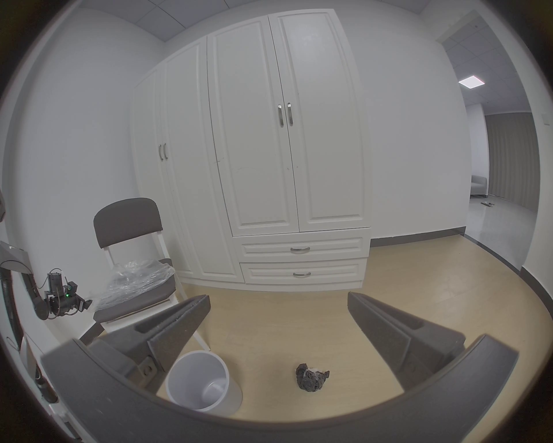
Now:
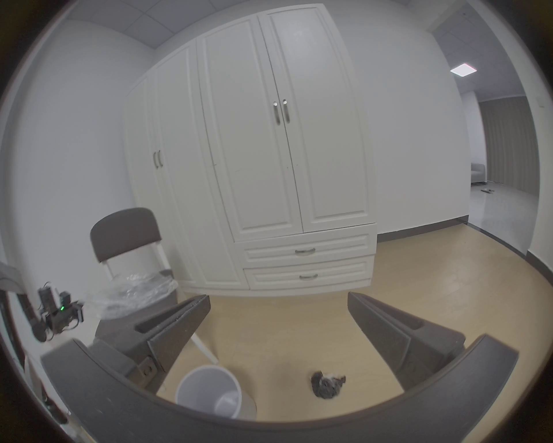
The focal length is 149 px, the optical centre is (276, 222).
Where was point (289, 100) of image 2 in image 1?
[293, 104]
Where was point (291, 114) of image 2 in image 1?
[294, 117]
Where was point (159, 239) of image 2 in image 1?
[160, 229]
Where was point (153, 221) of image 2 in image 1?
[155, 211]
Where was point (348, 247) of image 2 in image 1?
[341, 248]
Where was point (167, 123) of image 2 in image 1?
[175, 117]
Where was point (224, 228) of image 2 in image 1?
[223, 223]
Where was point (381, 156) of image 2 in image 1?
[382, 162]
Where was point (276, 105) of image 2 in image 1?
[280, 108]
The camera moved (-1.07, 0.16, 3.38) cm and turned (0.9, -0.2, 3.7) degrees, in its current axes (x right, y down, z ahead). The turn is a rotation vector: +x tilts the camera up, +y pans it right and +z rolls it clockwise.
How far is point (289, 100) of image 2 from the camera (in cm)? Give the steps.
Match in image 1: (293, 104)
Lens distortion: too large to triangulate
Estimated depth ≈ 57.4 cm
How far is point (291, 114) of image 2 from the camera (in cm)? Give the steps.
Match in image 1: (294, 117)
Lens distortion: too large to triangulate
Estimated depth ≈ 59.5 cm
